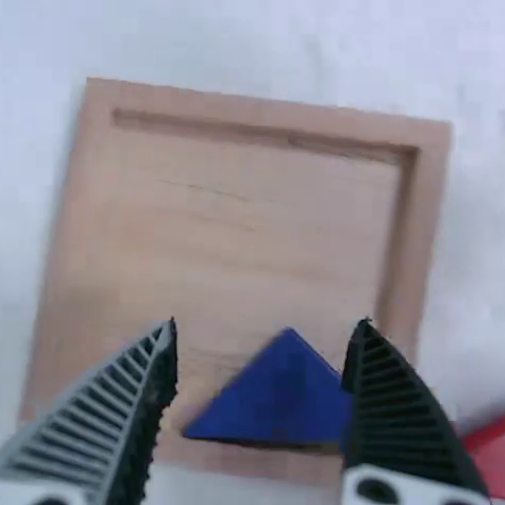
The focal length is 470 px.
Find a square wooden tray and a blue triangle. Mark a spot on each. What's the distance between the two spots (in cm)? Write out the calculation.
Square wooden tray: at (267, 105), depth ≈ 16.1 cm
Blue triangle: at (278, 404), depth ≈ 15.1 cm
Difference across the image ≈ 9.8 cm
Depth difference = 16.1 − 15.1 = 1.0 cm
Straight-line distance = √(difference across the image² + depth difference²) = √(9.8² + 1.0²) = 9.9 cm
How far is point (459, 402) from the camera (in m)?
0.15
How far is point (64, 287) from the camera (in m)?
0.16
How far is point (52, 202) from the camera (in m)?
0.16
